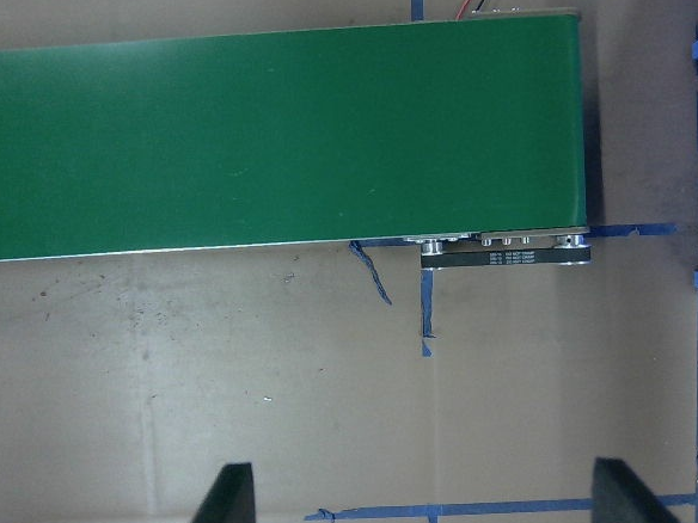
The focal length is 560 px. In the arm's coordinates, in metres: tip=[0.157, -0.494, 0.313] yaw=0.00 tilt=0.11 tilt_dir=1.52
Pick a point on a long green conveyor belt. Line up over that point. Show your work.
Long green conveyor belt: pixel (420, 129)
Spot straight below the gripper: (392, 339)
Error right in the picture ≈ 0.021 m
Error up in the picture ≈ 0.160 m
Picture right, in the arm's axes = (cos(yaw), sin(yaw)) = (cos(0.00), sin(0.00)) = (1.000, 0.000)
Picture up, in the arm's axes = (-sin(yaw), cos(yaw)) = (0.000, 1.000)
Move = error right × picture right + error up × picture up = 0.021 × (1.000, 0.000) + 0.160 × (0.000, 1.000) = (0.021, 0.160) m
Goal = tip + move = (0.157, -0.494) + (0.021, 0.160) = (0.178, -0.334) m
Length of the move = √(0.021² + 0.160²) = 0.161 m
Lined up to begin with (within 0.02 m)? 0.161 ≥ 0.02, so no
